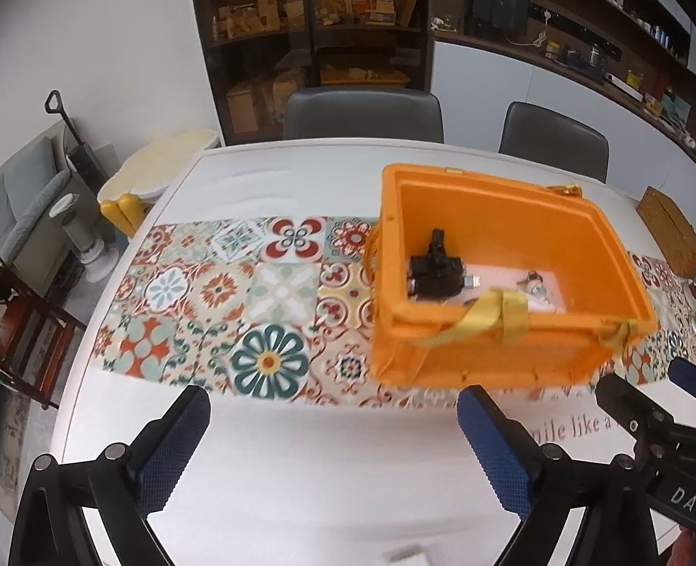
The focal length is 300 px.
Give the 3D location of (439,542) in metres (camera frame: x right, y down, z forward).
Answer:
(0.093, 0.245, 0.201)

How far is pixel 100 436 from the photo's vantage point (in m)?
0.249

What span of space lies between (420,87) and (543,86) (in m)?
0.503

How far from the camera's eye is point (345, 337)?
34.5 cm

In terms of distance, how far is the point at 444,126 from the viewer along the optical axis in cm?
100.6

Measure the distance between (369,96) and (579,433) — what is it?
750 mm

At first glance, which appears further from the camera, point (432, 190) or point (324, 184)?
point (324, 184)

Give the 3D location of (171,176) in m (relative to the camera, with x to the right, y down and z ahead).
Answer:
(-0.741, -0.464, 1.075)

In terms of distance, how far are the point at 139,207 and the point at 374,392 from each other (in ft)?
4.189

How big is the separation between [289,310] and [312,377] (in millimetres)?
93

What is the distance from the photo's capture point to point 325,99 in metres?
0.622

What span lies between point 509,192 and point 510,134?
49.5cm

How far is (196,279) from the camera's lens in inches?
15.85

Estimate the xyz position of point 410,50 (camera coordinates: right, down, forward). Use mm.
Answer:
(323, -1155, 1155)

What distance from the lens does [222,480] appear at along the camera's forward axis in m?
0.240

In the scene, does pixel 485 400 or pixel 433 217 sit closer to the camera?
pixel 485 400

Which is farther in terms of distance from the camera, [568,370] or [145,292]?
[145,292]

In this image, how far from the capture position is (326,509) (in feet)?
0.747

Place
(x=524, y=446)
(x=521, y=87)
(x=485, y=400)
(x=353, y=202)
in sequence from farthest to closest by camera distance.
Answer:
(x=521, y=87), (x=353, y=202), (x=485, y=400), (x=524, y=446)

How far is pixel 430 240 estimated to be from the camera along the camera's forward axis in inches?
14.44

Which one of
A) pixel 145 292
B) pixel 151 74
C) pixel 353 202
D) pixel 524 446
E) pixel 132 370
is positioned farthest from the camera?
pixel 151 74

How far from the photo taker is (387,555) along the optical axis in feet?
0.644

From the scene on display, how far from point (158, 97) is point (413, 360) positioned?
178.0cm
